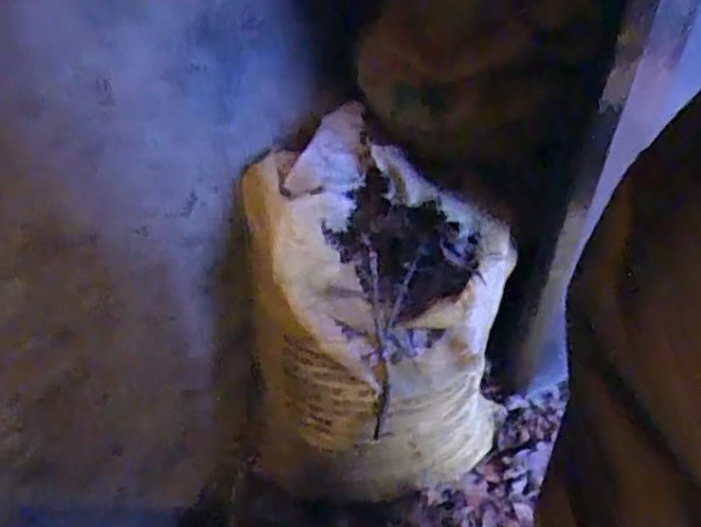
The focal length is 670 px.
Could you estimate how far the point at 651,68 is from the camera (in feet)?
2.198

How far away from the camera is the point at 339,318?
94.7cm

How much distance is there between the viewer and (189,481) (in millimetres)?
1236

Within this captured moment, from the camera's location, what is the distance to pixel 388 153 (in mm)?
1002

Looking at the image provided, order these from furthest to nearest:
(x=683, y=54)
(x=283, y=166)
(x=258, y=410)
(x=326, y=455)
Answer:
1. (x=258, y=410)
2. (x=326, y=455)
3. (x=283, y=166)
4. (x=683, y=54)

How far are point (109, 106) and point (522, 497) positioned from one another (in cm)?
97.0

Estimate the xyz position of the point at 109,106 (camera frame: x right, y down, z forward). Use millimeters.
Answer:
(-273, -178, 775)

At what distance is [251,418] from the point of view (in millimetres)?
1232

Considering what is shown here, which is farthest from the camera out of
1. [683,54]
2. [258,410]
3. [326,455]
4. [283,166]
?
[258,410]

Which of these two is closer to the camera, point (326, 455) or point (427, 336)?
point (427, 336)

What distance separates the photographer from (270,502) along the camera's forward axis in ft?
4.013

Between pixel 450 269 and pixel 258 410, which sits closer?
pixel 450 269

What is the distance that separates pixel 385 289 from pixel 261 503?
0.524 metres

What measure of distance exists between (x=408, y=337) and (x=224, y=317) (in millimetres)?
317

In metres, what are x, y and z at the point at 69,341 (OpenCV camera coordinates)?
(-0.375, 0.105, 0.910)

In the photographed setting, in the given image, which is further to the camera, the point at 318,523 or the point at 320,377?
the point at 318,523

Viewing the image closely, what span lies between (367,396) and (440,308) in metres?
0.181

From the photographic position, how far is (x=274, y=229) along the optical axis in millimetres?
918

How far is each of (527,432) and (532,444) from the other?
0.062 meters

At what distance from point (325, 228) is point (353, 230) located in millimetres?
46

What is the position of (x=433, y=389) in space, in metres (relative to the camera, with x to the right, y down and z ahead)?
(0.127, 0.192, 1.024)

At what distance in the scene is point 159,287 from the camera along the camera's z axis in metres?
0.973

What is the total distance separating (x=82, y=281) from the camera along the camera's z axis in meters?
0.865
